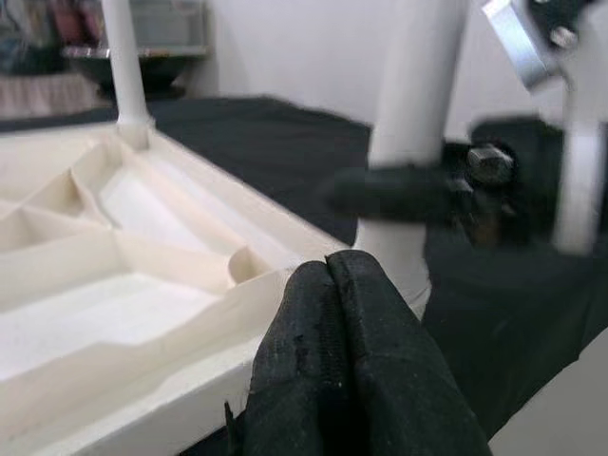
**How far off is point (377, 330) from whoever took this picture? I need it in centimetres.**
6.6 centimetres

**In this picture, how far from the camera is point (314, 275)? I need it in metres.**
0.082 metres

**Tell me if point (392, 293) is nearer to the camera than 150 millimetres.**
yes

